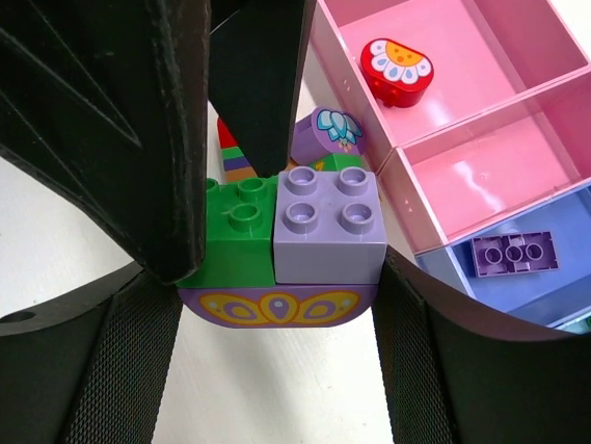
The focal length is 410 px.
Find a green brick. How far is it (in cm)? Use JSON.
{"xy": [238, 261], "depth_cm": 12.0}
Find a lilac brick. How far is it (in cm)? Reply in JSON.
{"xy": [330, 236], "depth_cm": 11.4}
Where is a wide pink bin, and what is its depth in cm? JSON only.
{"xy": [466, 4], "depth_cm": 38.8}
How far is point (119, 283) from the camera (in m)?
0.097
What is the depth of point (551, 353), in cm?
4.4
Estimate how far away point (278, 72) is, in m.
0.143
